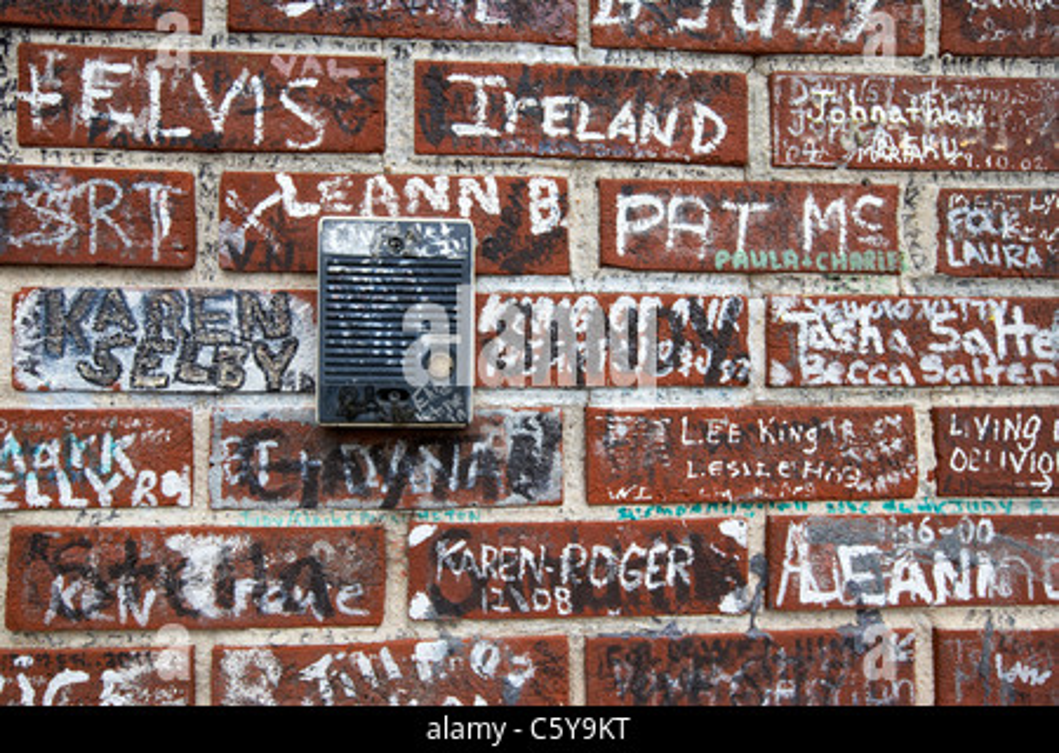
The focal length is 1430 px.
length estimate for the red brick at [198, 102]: 20.0 cm
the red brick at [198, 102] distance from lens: 78.8 cm
